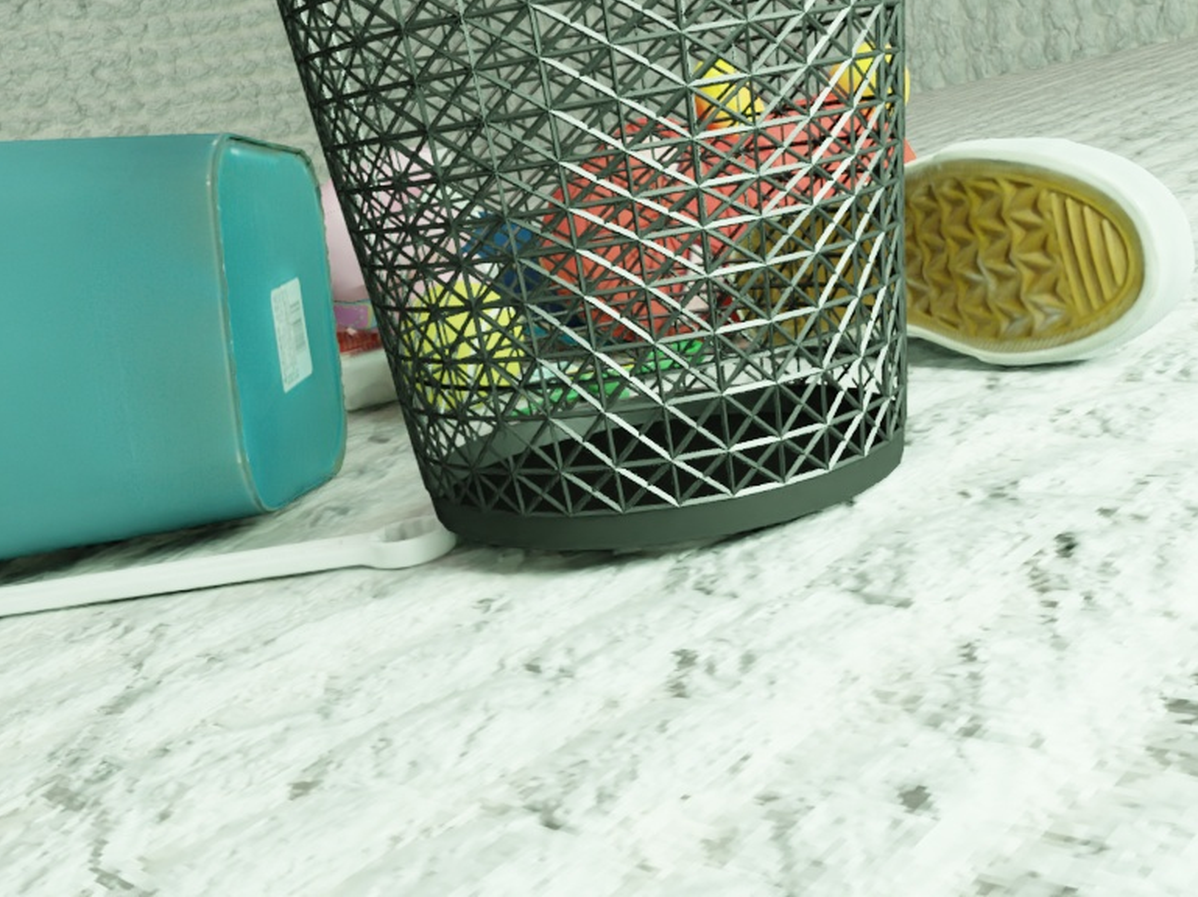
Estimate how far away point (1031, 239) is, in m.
0.561
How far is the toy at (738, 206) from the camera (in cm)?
75.7
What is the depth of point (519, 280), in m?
0.882
